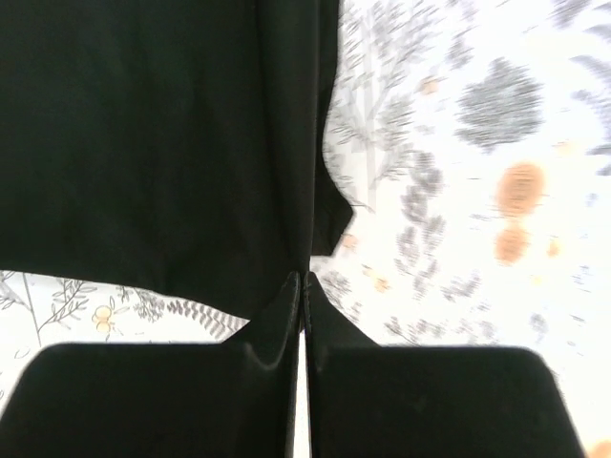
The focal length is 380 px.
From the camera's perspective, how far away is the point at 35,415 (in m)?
0.030

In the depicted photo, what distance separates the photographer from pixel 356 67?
0.713 ft

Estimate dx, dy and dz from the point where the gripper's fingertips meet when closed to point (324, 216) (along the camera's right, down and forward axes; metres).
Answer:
(0.013, -0.030, 0.089)

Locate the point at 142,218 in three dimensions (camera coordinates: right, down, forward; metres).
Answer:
(-0.093, -0.009, 0.213)

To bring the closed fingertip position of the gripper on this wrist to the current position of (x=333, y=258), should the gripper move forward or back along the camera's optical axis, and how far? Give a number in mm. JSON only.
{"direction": "forward", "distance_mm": 99}

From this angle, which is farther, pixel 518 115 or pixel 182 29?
pixel 518 115

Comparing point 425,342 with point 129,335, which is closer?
point 129,335

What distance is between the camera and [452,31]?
0.726 ft

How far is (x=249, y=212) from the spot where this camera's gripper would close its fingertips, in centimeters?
8.5

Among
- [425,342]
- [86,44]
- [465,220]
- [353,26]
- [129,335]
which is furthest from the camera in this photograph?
[425,342]

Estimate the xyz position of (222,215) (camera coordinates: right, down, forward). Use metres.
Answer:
(-0.049, -0.011, 0.222)

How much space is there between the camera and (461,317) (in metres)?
0.281

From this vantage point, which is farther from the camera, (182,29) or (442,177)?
(442,177)

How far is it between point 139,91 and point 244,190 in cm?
7.6

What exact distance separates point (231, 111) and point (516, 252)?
0.730 feet

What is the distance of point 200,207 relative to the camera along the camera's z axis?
220mm

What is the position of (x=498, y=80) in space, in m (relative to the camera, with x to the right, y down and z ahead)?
(0.122, -0.097, 0.235)

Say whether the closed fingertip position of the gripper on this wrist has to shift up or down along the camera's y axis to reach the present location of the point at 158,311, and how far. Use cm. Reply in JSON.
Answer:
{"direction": "down", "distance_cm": 3.1}

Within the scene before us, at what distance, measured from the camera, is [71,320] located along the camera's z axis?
0.228 m

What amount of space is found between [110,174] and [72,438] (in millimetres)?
201

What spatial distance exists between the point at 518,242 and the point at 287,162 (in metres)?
0.184

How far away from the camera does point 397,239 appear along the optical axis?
0.253 m

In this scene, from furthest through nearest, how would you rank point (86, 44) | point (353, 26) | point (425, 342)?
1. point (425, 342)
2. point (353, 26)
3. point (86, 44)

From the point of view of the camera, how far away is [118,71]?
191 mm

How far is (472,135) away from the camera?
242 millimetres

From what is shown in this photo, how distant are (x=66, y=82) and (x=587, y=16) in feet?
1.010

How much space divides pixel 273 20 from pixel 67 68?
105mm
